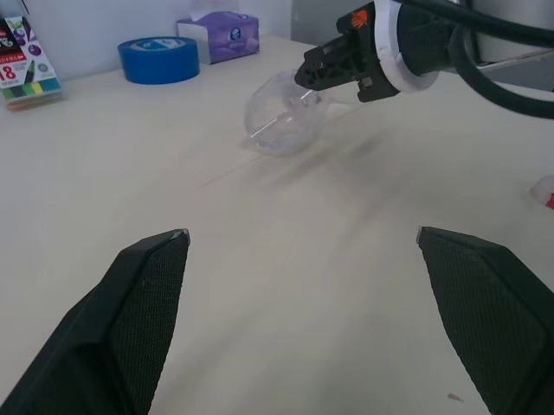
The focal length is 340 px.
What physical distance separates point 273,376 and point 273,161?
20.3 cm

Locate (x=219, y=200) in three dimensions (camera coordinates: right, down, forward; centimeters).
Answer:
(-4.6, -0.8, 27.3)

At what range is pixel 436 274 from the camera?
0.093 m

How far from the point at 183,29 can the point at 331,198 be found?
1.585ft

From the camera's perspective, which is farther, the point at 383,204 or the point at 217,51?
the point at 217,51

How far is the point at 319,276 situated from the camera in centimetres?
20.9

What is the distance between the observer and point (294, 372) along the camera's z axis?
0.529 ft

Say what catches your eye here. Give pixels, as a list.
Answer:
- glass (282, 122)

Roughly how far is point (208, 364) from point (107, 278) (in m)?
0.111

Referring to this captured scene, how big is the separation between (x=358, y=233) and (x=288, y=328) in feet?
0.305

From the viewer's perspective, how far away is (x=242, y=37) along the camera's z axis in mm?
604

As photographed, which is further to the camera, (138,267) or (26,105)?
(26,105)

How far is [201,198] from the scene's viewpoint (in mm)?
273

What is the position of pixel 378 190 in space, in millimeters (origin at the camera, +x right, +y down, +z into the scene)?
(84, -16, 284)

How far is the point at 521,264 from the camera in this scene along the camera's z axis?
2.78 inches

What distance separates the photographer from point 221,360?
0.165 m

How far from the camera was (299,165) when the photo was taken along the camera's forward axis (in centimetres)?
31.5

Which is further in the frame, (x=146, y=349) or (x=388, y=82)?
(x=388, y=82)
